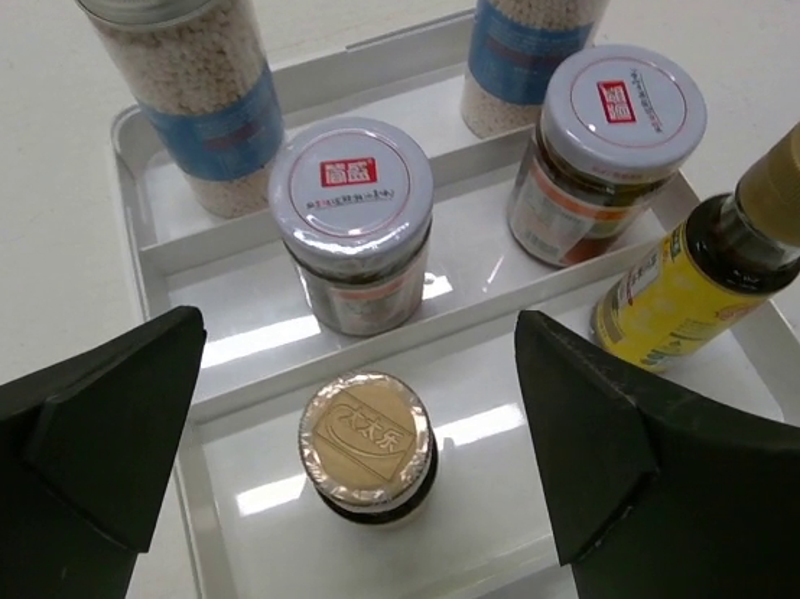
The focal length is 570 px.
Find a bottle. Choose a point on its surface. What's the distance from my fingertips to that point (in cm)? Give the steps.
Where the fingertips would meet: pixel (355, 321), depth ≈ 14.9 cm
Bottle: pixel (735, 253), depth ≈ 17.2 cm
Forward = object depth - fingertip depth = 17.2 - 14.9 = 2.3 cm
Right of the fingertips ≈ 11.6 cm
Down from the fingertips ≈ -1.8 cm
Straight-line distance = √(forward² + right² + down²) = √(2.3² + 11.6² + (-1.8)²) = 12.0 cm
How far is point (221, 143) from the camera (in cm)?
24.9
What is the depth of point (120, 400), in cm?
10.5
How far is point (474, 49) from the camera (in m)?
0.29
